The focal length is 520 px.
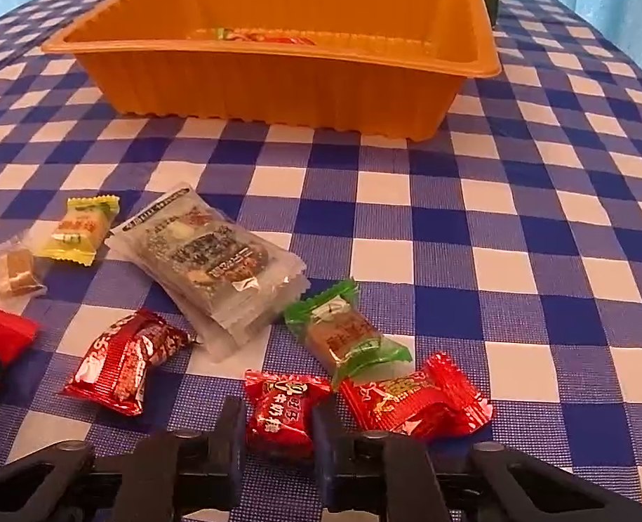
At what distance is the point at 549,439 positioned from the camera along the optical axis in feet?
0.548

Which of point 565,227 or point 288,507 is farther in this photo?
point 565,227

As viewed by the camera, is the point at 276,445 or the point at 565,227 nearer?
the point at 276,445

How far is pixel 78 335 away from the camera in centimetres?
19.9

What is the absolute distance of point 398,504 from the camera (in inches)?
2.75

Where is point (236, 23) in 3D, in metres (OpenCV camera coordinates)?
(-0.073, -0.216, 0.441)

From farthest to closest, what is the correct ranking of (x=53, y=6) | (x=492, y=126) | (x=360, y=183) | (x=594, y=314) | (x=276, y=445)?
(x=53, y=6) > (x=492, y=126) > (x=360, y=183) > (x=594, y=314) > (x=276, y=445)

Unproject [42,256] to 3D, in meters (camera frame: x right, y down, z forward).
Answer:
(-0.133, -0.003, 0.228)

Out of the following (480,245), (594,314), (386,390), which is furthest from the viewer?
(480,245)

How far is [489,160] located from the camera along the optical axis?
0.297 metres

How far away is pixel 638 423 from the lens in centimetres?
16.8

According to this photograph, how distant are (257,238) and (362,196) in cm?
7.8

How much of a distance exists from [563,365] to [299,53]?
193 mm

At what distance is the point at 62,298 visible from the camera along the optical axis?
0.214 m

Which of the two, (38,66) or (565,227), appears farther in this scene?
(38,66)

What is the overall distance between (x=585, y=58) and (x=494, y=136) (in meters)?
0.204

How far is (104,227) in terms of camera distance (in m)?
0.241

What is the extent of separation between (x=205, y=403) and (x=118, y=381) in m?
0.032

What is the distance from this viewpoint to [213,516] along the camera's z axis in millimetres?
147

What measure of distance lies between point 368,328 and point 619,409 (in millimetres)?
105

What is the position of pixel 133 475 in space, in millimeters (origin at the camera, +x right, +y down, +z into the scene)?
(-29, 34, 74)

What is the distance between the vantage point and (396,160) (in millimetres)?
293

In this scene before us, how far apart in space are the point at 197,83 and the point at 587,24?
0.493 m
